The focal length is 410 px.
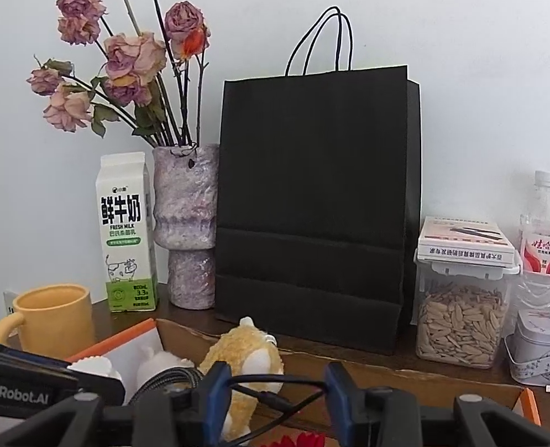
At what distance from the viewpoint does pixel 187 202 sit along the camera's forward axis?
561mm

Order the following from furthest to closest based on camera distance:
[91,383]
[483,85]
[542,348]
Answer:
[483,85] > [542,348] > [91,383]

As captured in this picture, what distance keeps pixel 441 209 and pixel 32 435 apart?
20.88 inches

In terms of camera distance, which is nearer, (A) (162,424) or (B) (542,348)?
(A) (162,424)

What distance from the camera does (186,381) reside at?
0.914ft

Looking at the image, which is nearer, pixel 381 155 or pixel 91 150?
pixel 381 155

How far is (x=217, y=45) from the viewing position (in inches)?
25.29

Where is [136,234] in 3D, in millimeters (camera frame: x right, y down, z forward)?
(-199, 13, 570)

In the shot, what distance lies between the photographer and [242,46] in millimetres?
621

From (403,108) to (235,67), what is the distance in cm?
32.3

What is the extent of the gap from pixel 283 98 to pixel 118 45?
0.221 m

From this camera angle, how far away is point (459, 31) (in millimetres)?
473

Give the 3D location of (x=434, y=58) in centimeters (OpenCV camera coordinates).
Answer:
(21.2, -22.7, 49.4)

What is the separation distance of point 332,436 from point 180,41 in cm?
45.4

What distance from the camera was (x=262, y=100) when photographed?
1.676ft

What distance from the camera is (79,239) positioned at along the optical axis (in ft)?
2.910

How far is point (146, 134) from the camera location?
582 mm

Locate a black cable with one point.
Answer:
[261,395]
